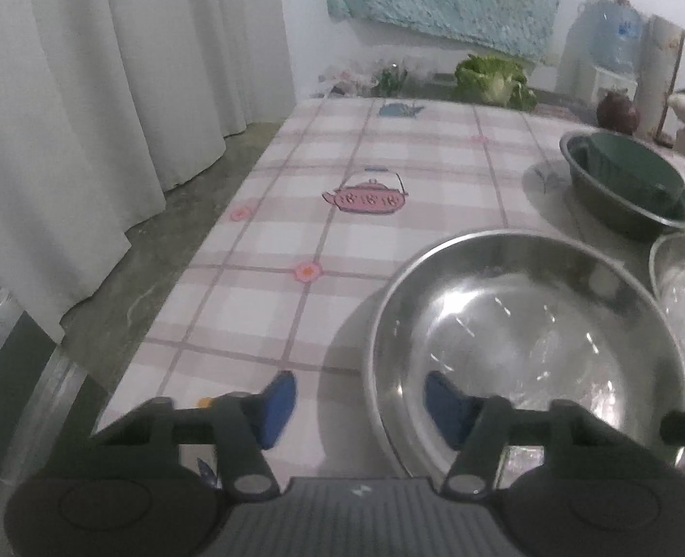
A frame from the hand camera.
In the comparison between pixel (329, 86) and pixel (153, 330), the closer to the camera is pixel (153, 330).
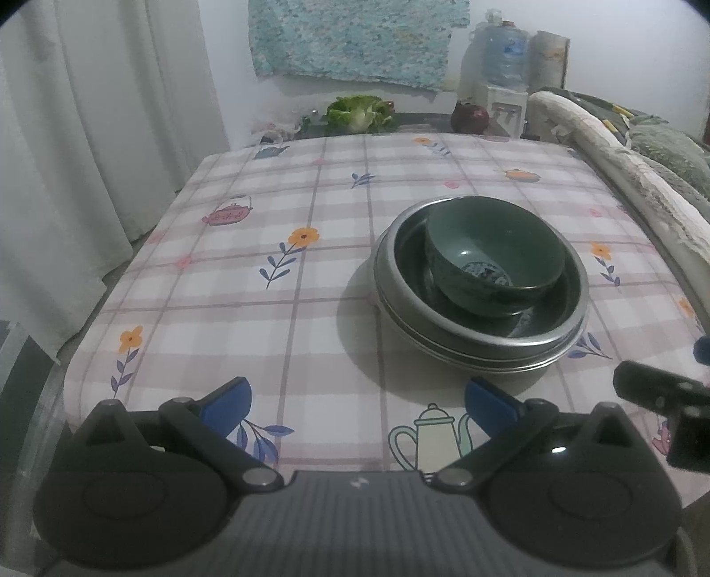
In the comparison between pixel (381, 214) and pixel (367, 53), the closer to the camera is pixel (381, 214).
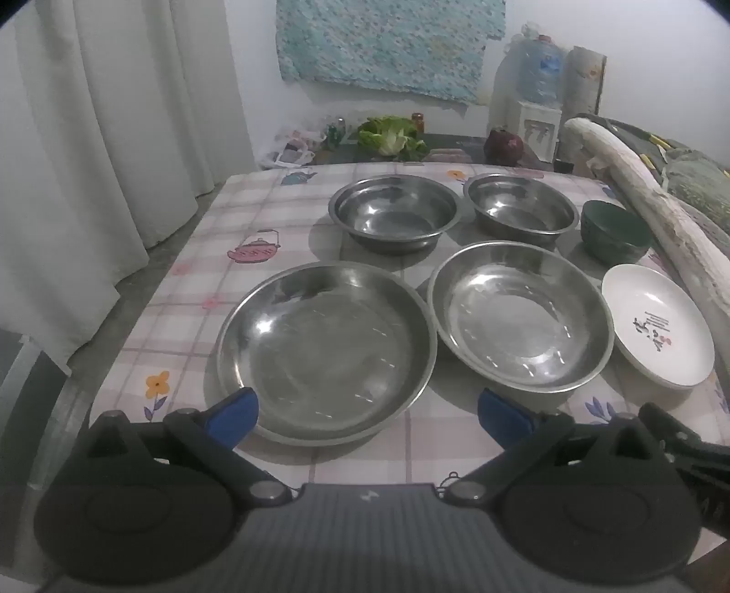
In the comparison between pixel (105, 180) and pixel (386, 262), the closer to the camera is pixel (386, 262).
